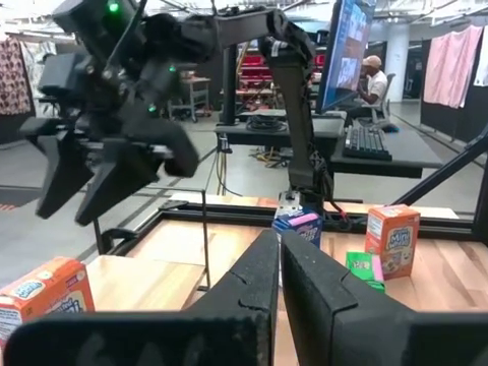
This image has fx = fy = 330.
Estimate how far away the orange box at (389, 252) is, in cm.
57.2
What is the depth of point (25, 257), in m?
2.217
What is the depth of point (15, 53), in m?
5.010
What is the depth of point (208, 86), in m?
5.301
